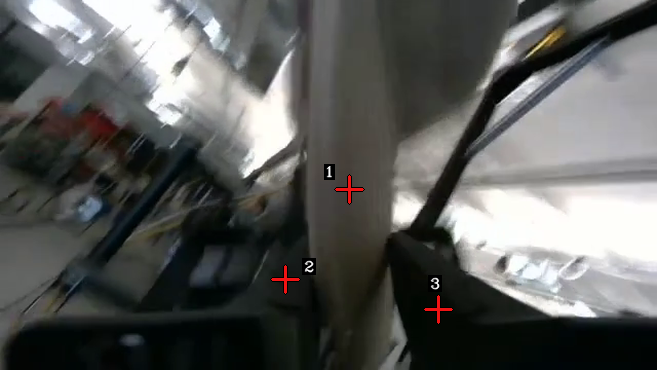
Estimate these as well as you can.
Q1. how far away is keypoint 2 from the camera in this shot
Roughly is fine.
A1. 7 cm.

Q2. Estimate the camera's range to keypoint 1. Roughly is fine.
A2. 8 cm.

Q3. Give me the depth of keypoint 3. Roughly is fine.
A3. 7 cm.

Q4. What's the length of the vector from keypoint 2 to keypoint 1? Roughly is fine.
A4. 3 cm.

